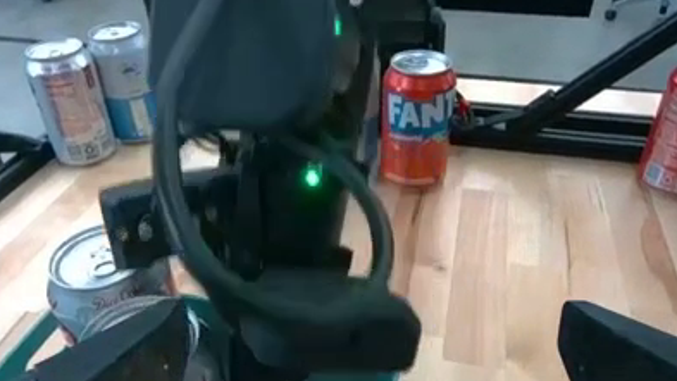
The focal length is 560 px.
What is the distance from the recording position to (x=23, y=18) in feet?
12.74

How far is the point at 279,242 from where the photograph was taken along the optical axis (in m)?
0.25

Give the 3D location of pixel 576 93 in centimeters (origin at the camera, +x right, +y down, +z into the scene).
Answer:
(24.1, -9.7, 57.7)

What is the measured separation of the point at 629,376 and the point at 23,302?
46.0 centimetres

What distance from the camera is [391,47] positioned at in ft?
1.84

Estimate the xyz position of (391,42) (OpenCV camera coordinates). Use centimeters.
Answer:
(5.2, -14.4, 55.8)

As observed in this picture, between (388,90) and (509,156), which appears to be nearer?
(388,90)

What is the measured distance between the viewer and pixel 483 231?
499mm

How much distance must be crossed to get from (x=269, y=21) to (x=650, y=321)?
37.5cm

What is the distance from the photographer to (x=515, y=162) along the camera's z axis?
592mm

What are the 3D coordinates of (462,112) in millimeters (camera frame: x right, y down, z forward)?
(135, -84, 619)

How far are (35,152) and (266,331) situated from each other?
506 millimetres

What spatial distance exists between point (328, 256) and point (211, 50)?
0.12 metres

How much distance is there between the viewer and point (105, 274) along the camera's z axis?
274 millimetres

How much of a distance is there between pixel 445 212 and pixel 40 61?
41.8 cm

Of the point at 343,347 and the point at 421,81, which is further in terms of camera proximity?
the point at 421,81

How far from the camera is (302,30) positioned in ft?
0.56

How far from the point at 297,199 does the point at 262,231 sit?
0.02 metres

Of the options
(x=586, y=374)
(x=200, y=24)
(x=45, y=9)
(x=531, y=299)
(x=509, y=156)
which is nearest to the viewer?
(x=586, y=374)

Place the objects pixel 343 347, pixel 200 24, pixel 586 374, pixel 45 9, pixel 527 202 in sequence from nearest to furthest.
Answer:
pixel 586 374 < pixel 200 24 < pixel 343 347 < pixel 527 202 < pixel 45 9

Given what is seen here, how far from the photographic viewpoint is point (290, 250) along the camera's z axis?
0.826 feet

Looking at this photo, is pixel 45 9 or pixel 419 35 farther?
pixel 45 9

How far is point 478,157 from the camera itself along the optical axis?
603 mm
